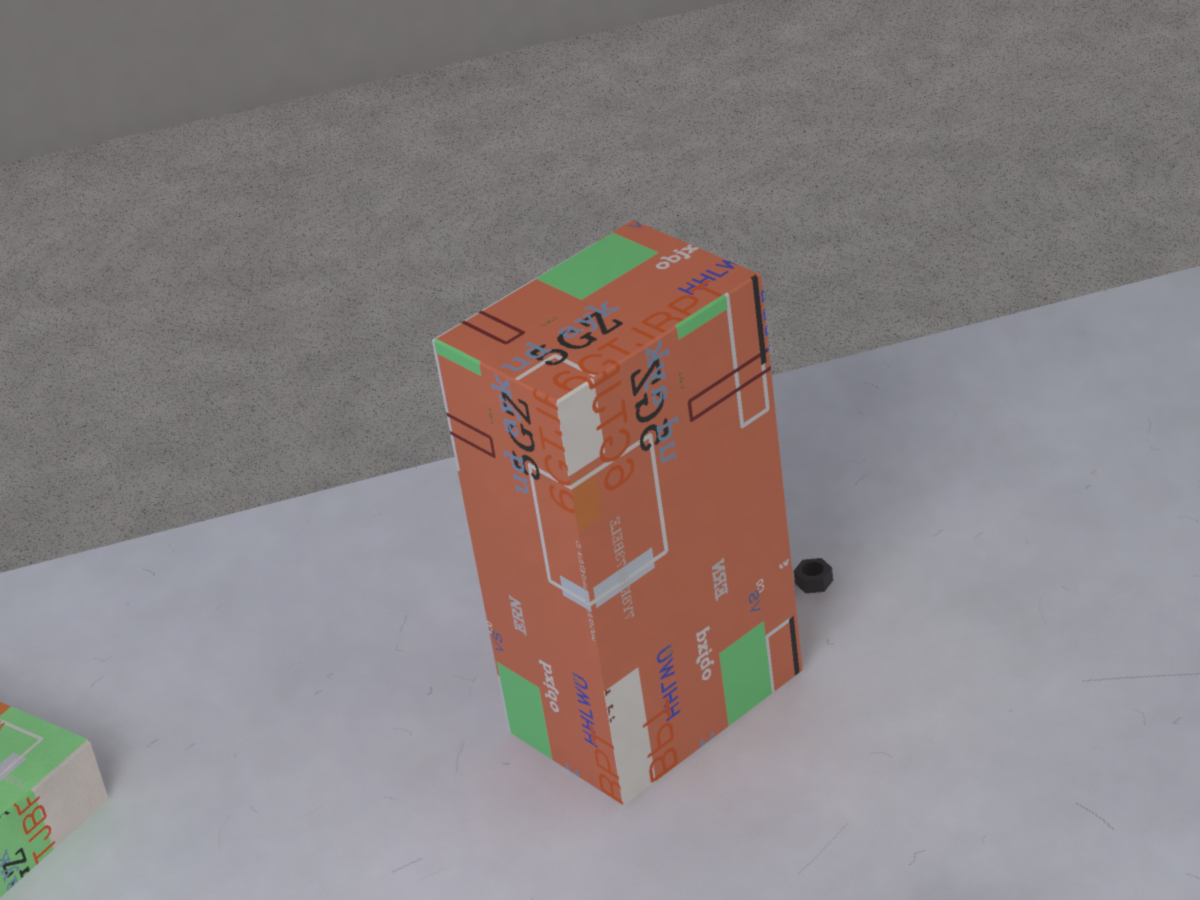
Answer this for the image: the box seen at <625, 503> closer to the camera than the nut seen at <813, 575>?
Yes.
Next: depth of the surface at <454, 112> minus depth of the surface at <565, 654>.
About 2305mm.
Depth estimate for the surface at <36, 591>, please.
Estimated at 1040mm.
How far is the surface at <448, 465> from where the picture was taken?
Looks like 1075mm.
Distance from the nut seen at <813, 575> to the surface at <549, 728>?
~137mm
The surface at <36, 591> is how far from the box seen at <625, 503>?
About 317mm apart.
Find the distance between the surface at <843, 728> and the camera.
Approximately 912mm.
